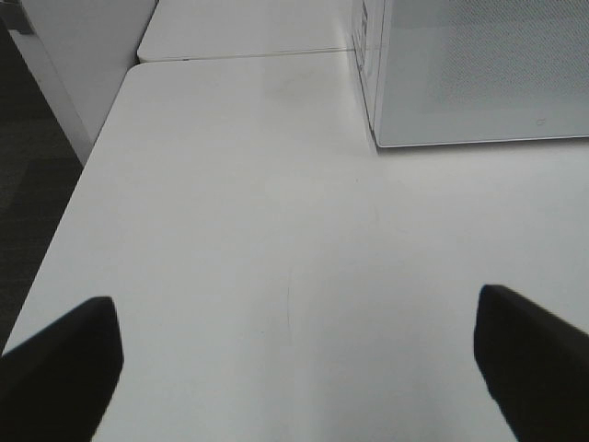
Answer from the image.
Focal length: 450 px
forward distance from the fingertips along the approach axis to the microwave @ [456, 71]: 0.38 meters.
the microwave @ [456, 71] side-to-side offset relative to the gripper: Right 0.17 meters.
